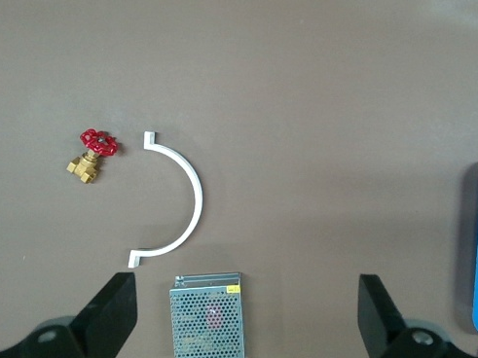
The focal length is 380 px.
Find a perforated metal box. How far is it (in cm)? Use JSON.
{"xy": [205, 301], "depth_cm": 52.7}
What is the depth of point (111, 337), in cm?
12.8
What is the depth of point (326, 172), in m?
0.568
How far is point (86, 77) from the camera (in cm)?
55.7
